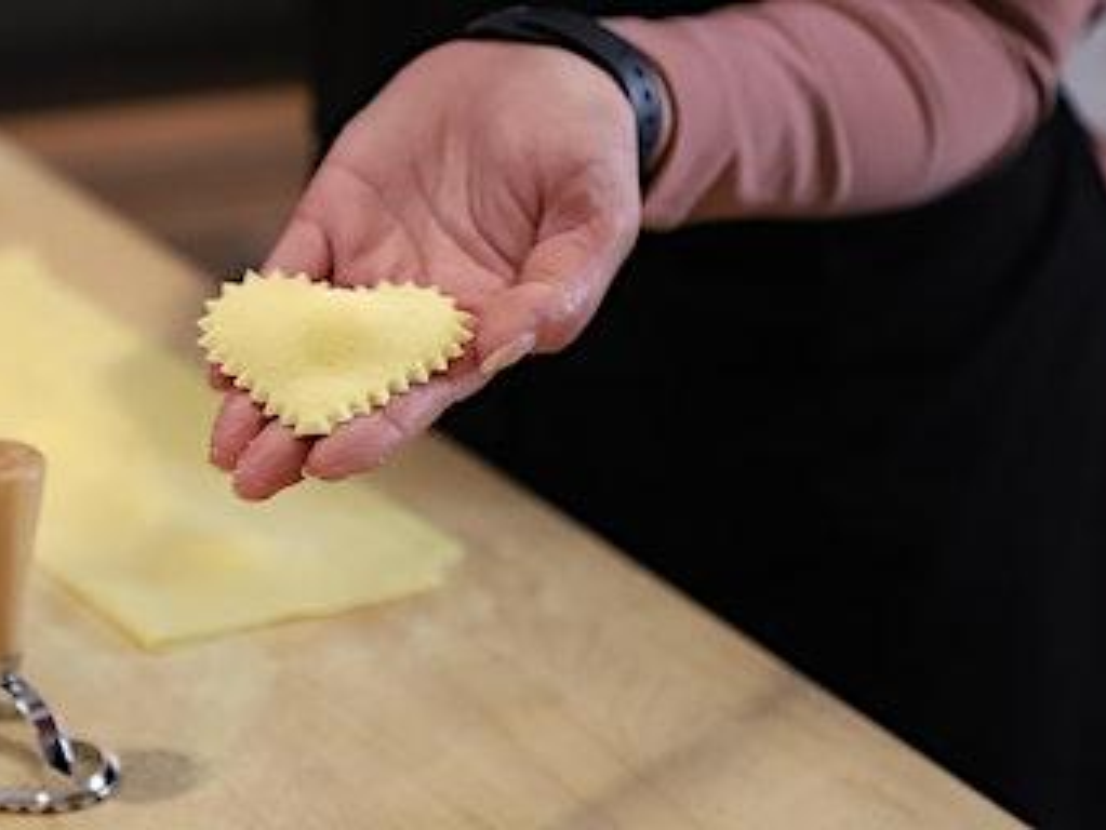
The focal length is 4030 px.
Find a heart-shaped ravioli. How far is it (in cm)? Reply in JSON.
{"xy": [329, 345], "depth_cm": 118.7}
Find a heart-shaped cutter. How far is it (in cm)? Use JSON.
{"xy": [50, 744], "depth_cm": 115.6}
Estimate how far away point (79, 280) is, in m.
1.553
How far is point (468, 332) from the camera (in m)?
1.175
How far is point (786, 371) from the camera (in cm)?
146.0
